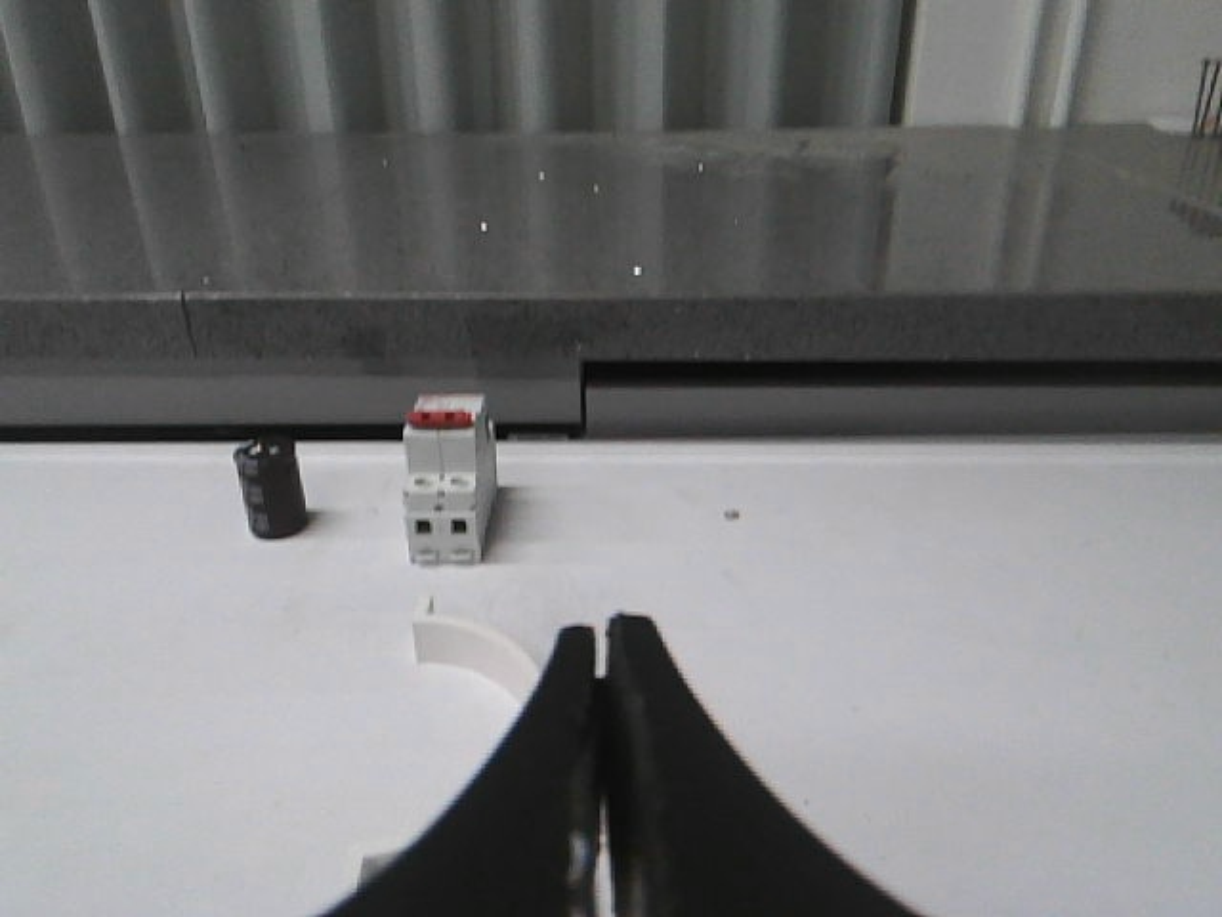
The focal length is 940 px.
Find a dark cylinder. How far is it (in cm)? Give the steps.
Pixel: (270, 476)
Edge pixels: (261, 438), (282, 535)
Size in the image = sqrt((282 - 261)**2 + (535 - 438)**2) = 99 px
Real size ~ 5.2 cm
Distance = focal length * real size / size in the image = 940 * 5.2 / 99 = 49.4 cm
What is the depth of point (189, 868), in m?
0.316
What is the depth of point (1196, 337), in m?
0.533
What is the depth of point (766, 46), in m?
0.962
